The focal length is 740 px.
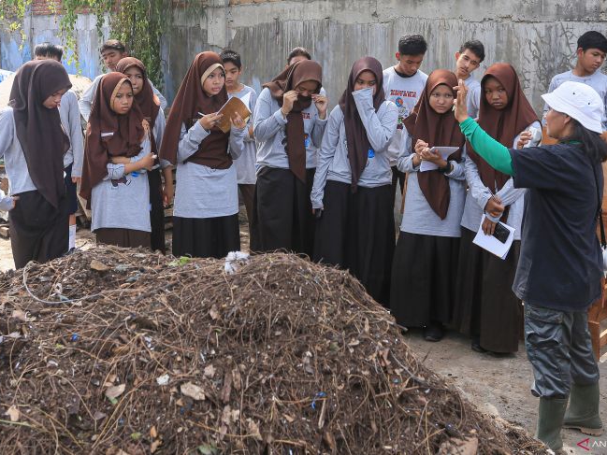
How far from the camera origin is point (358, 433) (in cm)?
308

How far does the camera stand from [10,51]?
50.1 feet

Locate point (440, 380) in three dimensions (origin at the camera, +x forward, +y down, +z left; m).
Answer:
(3.45, 0.71, -0.63)

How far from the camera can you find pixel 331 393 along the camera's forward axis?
3.08 metres

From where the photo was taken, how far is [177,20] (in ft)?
34.7

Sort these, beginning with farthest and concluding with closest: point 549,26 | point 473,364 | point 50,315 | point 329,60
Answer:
point 329,60 > point 549,26 > point 473,364 > point 50,315

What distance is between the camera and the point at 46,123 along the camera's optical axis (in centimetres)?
514

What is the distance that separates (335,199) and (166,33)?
5926 mm

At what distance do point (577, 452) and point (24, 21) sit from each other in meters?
13.4

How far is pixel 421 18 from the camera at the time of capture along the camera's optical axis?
7650 mm

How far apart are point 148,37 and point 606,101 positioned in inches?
261

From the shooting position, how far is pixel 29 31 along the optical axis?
14243 mm

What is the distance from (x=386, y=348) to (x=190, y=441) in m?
0.97

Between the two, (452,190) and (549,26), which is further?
(549,26)

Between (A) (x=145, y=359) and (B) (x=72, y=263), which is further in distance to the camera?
(B) (x=72, y=263)

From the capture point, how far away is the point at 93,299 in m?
3.64

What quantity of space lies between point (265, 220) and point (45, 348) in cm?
296

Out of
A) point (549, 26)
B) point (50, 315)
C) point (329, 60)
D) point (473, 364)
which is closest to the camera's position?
point (50, 315)

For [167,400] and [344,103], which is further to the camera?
[344,103]

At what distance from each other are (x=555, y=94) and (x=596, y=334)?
192cm

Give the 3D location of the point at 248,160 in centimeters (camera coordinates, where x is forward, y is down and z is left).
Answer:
(734, -66, 54)

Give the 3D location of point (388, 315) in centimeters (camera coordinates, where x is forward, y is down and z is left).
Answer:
(360, 43, -41)

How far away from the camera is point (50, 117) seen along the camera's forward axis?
5.19 m
